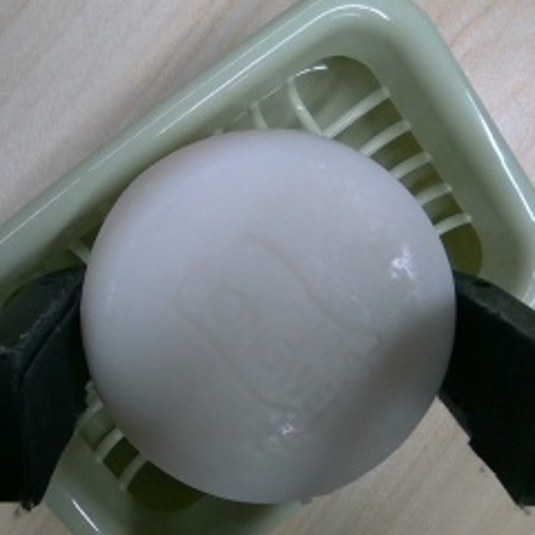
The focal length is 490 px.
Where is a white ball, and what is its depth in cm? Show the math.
Location: (268, 288)
Endpoints: (83, 317), (453, 317)
Apparent size = 453 − 83 = 370 px
Actual size ≈ 5.8 cm
Distance from the camera = focal length × actual size / apparent size = 490 × 5.8 / 370 = 7.7 cm
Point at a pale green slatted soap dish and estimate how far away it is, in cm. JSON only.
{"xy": [346, 72], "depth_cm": 11.8}
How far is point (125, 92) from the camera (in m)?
0.123
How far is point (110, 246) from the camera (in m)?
0.074
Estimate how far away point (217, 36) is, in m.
0.123
